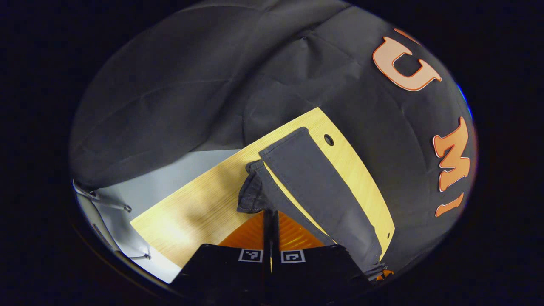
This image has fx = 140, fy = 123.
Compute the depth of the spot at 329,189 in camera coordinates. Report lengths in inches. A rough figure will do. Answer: I'd estimate 15 in.
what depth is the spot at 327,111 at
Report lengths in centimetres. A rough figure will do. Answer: 60 cm.
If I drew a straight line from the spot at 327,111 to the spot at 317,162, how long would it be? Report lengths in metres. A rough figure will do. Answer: That's roughly 0.35 m.
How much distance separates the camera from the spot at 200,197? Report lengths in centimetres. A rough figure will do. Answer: 22 cm from the camera.
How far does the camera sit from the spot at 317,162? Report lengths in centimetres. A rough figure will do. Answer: Depth: 42 cm.
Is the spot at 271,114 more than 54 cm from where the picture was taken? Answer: Yes
